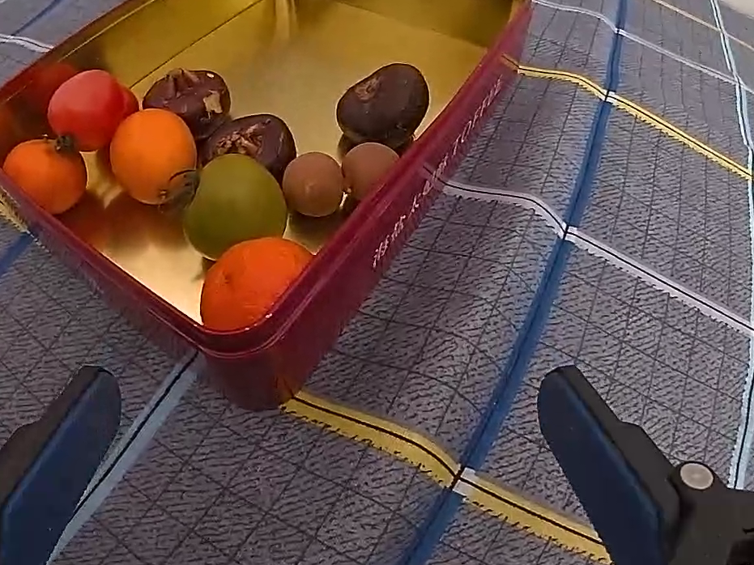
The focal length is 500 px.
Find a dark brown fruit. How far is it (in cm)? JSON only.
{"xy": [383, 105], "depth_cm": 20.0}
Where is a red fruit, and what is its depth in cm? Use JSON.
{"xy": [87, 108], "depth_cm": 17.8}
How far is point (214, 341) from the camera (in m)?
0.114
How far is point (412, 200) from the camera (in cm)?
16.5
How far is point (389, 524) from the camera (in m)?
0.118
